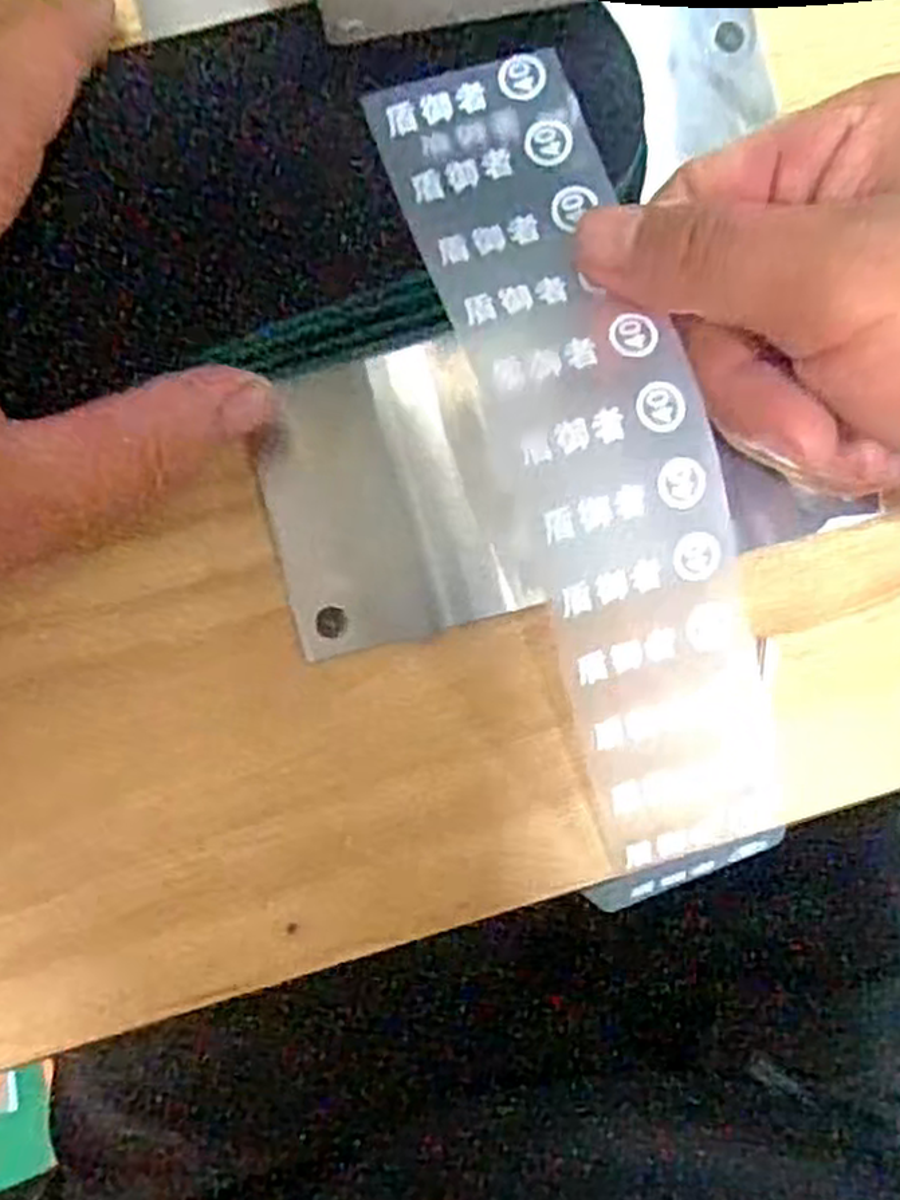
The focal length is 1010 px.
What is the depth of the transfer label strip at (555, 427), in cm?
22.4
